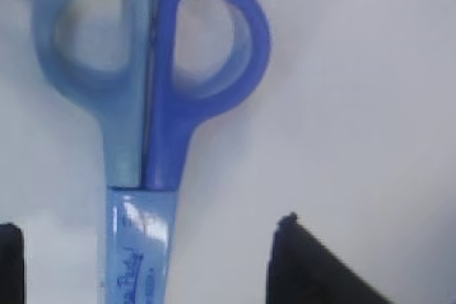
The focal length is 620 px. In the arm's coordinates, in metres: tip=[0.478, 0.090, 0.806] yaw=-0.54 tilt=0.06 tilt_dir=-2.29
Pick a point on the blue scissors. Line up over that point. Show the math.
Blue scissors: pixel (148, 113)
Where the gripper would land: (147, 178)
Gap right in the image ≈ 0.000 m
Gap up in the image ≈ 0.016 m
Image right, in the arm's axes = (cos(yaw), sin(yaw)) = (cos(-0.54), sin(-0.54)) = (0.858, -0.514)
Image up, in the arm's axes = (-sin(yaw), cos(yaw)) = (0.514, 0.858)
Move = gap right × image right + gap up × image up = 0.000 × (0.858, -0.514) + 0.016 × (0.514, 0.858) = (0.008, 0.014) m
Goal = tip + move = (0.478, 0.090) + (0.008, 0.014) = (0.486, 0.104) m
Length of the move = √(0.008² + 0.014²) = 0.016 m
Already lined up (within 0.02 m)? 0.016 < 0.02, so yes
